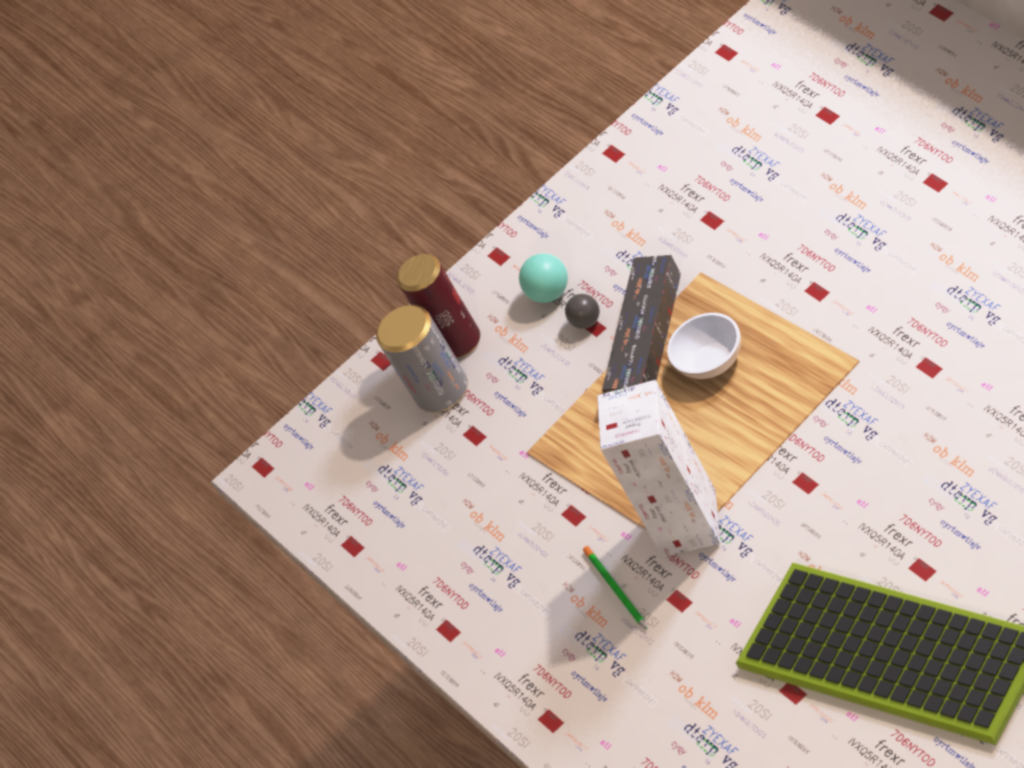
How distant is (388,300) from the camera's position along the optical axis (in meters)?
5.04

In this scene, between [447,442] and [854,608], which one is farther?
[447,442]

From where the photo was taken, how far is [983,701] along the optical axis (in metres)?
3.35

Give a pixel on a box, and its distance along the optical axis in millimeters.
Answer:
(643, 322), 3791 millimeters

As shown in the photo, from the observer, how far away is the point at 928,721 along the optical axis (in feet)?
11.04

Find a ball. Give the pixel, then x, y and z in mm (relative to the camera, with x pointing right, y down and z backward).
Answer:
[543,277], at (36, -121, -3877)

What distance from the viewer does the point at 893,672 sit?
3.41 m

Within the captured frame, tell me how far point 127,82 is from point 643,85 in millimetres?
941

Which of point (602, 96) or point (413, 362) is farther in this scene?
point (602, 96)

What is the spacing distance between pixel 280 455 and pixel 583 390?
1.219 ft

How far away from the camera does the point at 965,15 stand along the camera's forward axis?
12.979 ft

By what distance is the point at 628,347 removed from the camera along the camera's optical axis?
148.67 inches

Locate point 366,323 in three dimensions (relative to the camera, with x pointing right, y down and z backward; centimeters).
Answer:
(-21.5, -8.9, -503.1)

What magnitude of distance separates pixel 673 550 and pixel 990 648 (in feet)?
1.28

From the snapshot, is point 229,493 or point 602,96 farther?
point 602,96

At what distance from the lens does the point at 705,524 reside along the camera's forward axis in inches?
140.97

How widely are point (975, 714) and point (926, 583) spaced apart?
0.608 ft

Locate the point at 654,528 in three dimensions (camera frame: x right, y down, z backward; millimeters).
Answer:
(150, 152, -3583)

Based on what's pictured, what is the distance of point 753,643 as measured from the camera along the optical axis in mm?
3493
